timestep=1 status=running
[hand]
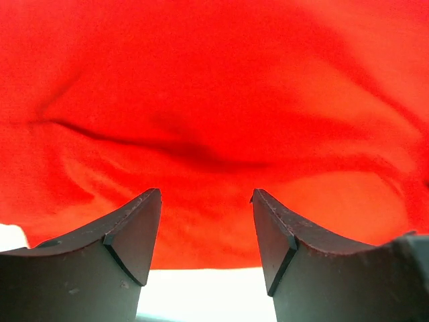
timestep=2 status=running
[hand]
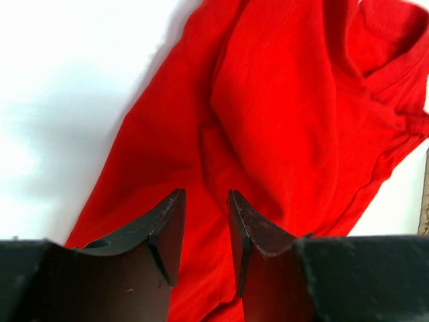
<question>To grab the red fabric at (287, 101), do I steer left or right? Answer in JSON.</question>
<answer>{"value": "right"}</answer>
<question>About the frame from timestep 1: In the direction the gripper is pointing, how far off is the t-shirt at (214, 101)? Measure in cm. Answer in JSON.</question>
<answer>{"value_cm": 5.4}</answer>
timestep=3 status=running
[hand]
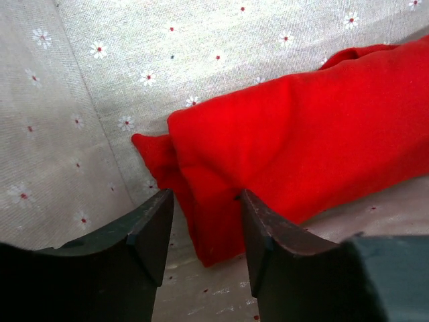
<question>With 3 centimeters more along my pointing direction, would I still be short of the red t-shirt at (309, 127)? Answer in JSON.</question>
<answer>{"value": false}</answer>
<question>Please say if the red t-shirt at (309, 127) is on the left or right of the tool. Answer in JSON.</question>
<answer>{"value": "right"}</answer>
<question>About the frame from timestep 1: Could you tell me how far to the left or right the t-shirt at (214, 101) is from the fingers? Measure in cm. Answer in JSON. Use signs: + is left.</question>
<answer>{"left_cm": -0.5}</answer>
